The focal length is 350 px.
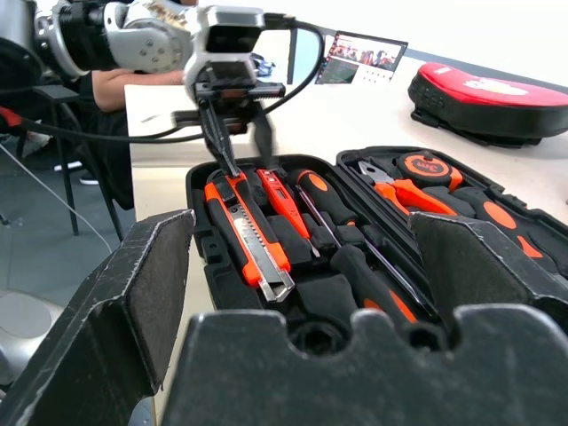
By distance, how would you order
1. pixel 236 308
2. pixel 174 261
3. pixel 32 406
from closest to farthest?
pixel 32 406
pixel 174 261
pixel 236 308

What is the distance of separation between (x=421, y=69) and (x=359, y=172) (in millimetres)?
335

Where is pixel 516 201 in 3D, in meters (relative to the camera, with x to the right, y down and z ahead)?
(0.214, -0.008, 0.311)

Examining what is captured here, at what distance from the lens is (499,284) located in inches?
2.52

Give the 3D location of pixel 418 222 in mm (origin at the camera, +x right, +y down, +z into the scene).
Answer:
(40, 3, 100)

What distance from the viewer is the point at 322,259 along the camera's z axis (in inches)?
9.69

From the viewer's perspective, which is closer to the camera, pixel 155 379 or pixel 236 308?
pixel 155 379

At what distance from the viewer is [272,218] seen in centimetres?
27.2

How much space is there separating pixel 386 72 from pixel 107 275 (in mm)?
967

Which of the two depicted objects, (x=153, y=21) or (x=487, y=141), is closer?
(x=153, y=21)

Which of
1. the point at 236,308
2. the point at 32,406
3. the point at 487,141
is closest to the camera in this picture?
the point at 32,406

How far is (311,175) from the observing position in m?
0.324

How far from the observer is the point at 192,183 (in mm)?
307

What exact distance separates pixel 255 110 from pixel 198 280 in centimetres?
15.2

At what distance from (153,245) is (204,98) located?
23.2cm

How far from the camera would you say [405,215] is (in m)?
0.275

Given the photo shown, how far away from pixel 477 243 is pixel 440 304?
0.022m

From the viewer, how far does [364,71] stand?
37.18 inches

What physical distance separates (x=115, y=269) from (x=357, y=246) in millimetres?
209

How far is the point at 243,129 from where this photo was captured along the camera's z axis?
321mm

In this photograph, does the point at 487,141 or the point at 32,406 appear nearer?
the point at 32,406

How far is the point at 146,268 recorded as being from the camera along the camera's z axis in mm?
67

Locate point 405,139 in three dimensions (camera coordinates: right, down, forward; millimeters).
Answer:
(192, -108, 528)
